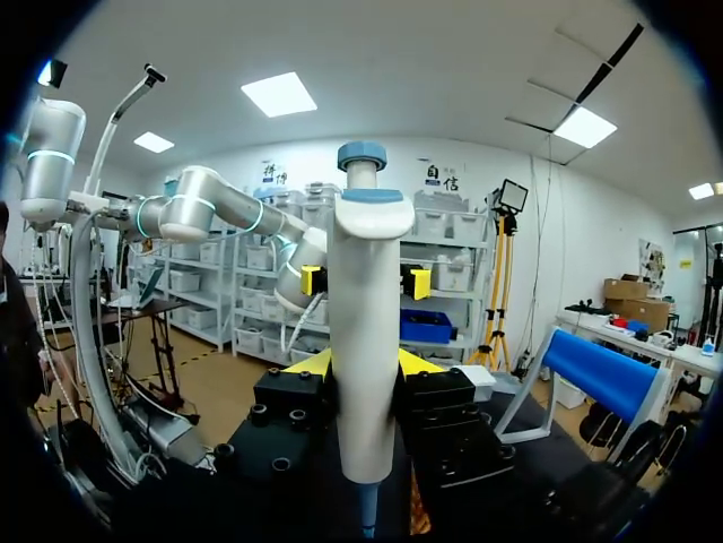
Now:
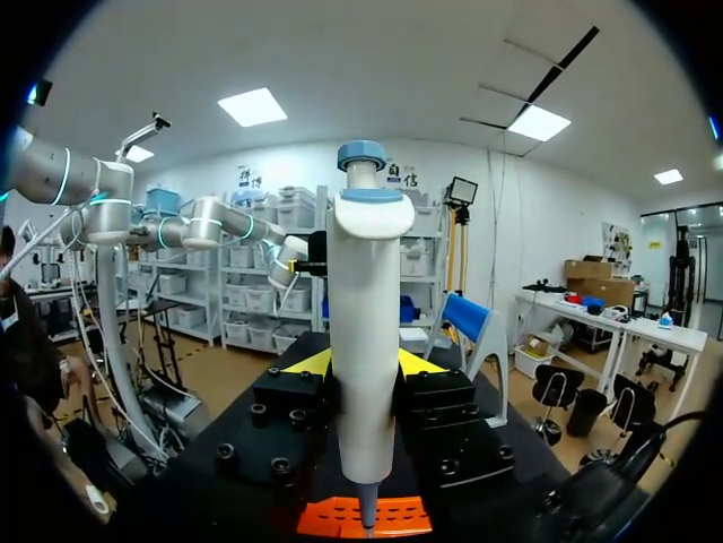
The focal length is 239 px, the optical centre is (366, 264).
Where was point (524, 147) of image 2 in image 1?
[568, 154]
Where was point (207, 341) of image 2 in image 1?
[216, 345]
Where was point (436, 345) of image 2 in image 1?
[504, 390]
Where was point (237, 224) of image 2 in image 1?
[239, 210]
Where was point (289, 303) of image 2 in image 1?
[311, 314]
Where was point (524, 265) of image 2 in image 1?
[565, 283]
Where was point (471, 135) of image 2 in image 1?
[515, 137]
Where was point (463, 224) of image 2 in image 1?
[509, 235]
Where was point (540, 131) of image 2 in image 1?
[585, 137]
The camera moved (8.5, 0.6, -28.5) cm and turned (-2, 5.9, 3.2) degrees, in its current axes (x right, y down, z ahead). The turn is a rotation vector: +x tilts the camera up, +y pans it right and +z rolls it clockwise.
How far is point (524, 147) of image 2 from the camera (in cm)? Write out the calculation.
Match in image 1: (568, 154)
Lens distortion: too large to triangulate
Depth ≈ 234.9 cm
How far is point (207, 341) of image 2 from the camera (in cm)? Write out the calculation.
Match in image 1: (216, 345)
Lens distortion: too large to triangulate
Depth ≈ 241.8 cm
